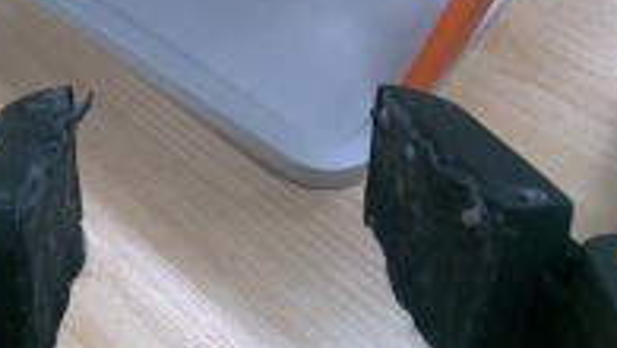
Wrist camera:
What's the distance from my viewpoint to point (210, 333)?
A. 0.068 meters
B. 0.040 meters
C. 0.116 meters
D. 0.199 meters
D.

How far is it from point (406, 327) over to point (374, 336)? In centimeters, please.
0.9 centimeters

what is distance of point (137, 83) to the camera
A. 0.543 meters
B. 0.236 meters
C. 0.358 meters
B.

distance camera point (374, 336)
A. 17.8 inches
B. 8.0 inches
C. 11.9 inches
B.

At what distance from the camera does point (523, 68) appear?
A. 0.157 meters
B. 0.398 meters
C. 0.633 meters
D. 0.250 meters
D.

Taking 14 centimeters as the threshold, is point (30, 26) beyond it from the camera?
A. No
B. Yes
B.

